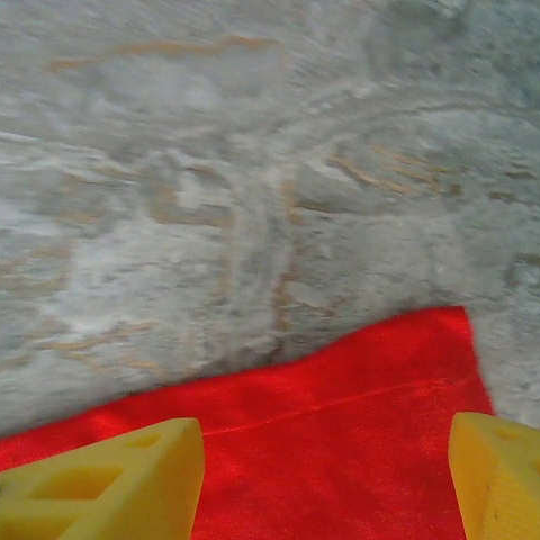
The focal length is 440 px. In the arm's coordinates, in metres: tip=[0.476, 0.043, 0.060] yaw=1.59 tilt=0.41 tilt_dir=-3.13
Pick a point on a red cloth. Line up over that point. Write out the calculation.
Red cloth: pixel (326, 443)
Where the gripper would land: (326, 385)
Offset right in the picture ≈ 0.000 m
Offset up in the picture ≈ -0.019 m
Picture right, in the arm's axes = (cos(yaw), sin(yaw)) = (cos(1.59), sin(1.59)) = (-0.019, 1.000)
Picture up, in the arm's axes = (-sin(yaw), cos(yaw)) = (-1.000, -0.019)
Move = offset right · picture right + offset up · picture up = 0.000 · (-0.019, 1.000) + (-0.019) · (-1.000, -0.019) = (0.019, 0.000) m
Target = tip + move = (0.476, 0.043) + (0.019, 0.000) = (0.495, 0.043) m
Distance to move = √(0.019² + 0.000²) = 0.019 m
Lined up before the move (within 0.02 m)? 0.019 < 0.02, so yes
